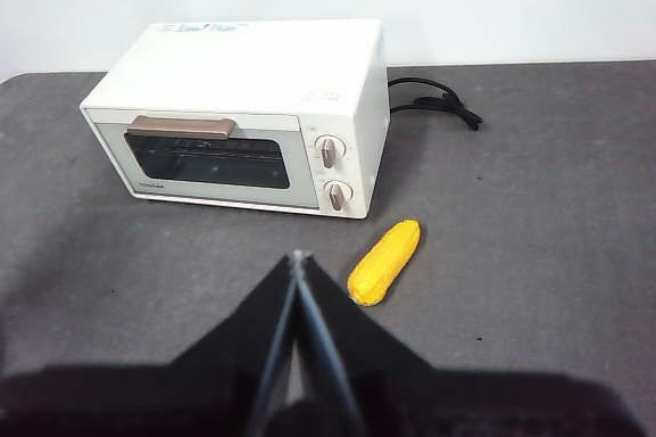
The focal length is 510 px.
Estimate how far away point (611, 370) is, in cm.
51.3
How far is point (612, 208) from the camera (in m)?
0.649
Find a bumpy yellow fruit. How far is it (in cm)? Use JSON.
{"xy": [376, 271], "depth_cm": 59.4}
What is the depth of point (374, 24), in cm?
67.6
